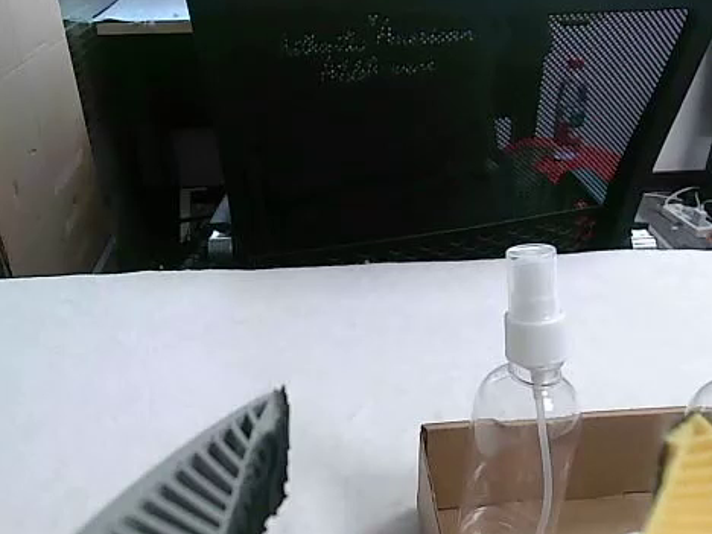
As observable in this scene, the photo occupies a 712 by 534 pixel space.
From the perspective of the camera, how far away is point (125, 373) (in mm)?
497

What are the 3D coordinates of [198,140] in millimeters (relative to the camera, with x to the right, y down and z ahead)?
(-426, -342, 1855)

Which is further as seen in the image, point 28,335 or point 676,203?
point 676,203

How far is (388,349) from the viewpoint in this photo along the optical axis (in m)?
0.52

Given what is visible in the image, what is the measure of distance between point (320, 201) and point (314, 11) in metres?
0.22

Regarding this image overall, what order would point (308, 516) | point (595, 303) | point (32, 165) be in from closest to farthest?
point (308, 516) → point (595, 303) → point (32, 165)

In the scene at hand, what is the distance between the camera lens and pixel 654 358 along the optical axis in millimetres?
506

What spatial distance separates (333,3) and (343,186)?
203mm

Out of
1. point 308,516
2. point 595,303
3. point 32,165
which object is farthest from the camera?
point 32,165

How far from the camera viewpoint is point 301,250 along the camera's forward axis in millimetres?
805

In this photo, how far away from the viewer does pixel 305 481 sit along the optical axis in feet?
1.36

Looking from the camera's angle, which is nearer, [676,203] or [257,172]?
[257,172]

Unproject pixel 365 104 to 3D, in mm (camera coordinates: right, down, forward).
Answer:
(10, -165, 701)

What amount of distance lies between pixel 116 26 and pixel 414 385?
4.142 feet

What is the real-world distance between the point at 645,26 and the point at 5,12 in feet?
2.99

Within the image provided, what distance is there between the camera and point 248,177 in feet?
2.42

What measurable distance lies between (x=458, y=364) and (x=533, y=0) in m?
0.36

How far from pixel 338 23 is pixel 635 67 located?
1.007 ft

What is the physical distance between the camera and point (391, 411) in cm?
46.8

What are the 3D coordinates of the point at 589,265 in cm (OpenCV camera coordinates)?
(19.9, -0.2, 60.3)

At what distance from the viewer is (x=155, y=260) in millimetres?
1780

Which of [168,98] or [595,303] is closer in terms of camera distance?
[595,303]

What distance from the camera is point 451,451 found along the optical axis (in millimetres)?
376
